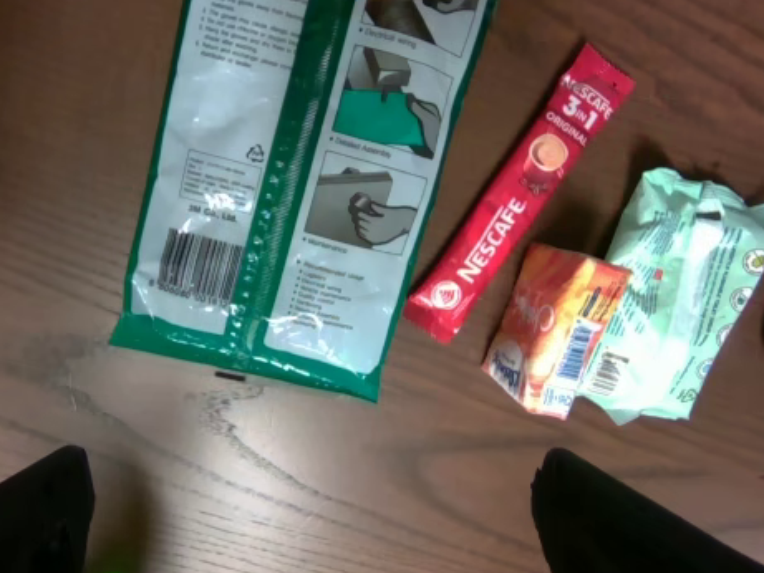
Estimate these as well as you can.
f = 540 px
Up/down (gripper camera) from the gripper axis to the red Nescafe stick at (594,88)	up
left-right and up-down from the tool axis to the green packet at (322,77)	right: 0.006 meters, then up: 0.051 meters
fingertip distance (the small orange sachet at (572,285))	0.182 meters
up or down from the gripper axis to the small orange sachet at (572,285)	down
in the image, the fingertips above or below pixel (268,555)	above
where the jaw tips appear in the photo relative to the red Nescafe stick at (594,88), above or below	below
